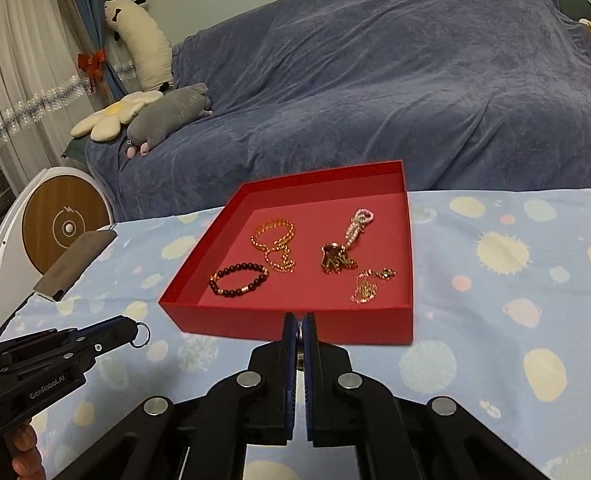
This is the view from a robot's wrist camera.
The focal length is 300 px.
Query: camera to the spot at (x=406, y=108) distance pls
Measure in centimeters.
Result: Its depth is about 72.6 centimeters.
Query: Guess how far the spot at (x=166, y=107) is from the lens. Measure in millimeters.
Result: It's roughly 1158 millimeters from the lens.
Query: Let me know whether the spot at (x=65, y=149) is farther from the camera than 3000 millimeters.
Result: No.
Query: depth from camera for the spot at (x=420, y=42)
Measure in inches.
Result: It's roughly 35.3 inches from the lens.
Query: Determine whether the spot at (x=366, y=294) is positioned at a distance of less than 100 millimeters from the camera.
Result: No.
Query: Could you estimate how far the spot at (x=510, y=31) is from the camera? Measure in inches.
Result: The depth is 29.5 inches.
